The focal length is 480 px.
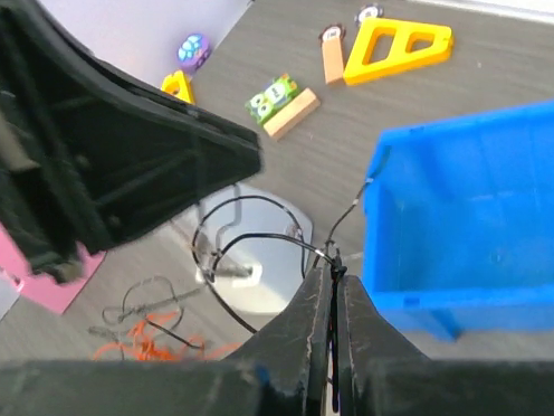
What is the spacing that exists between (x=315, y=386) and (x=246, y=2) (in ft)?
2.945

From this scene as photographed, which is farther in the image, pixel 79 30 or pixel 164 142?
pixel 79 30

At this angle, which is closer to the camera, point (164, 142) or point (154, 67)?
point (164, 142)

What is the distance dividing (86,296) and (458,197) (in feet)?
1.609

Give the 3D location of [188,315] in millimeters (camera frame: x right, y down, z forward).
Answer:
(-98, 122, 559)

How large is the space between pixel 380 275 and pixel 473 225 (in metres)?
0.104

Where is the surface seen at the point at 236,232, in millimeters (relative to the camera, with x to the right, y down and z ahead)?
(-34, 22, 434)

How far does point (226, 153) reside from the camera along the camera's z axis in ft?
0.734

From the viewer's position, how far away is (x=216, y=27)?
86.0cm

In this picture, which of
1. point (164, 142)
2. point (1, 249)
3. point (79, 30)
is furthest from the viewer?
point (79, 30)

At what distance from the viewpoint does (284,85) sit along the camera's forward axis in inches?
24.90

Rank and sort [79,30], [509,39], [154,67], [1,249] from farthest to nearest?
[154,67]
[79,30]
[1,249]
[509,39]

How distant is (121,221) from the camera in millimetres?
211

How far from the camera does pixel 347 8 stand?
0.674 meters

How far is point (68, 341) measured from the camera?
0.643 meters

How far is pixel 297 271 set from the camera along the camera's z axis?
49.4cm

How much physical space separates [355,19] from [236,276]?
39.7cm

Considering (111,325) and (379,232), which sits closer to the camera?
(379,232)

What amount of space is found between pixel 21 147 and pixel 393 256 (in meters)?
0.343

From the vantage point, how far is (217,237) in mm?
434

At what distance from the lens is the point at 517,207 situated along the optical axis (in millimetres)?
415

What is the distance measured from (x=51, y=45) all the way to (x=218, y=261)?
1.018 ft

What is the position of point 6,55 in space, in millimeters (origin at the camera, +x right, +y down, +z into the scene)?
(-81, -46, 159)
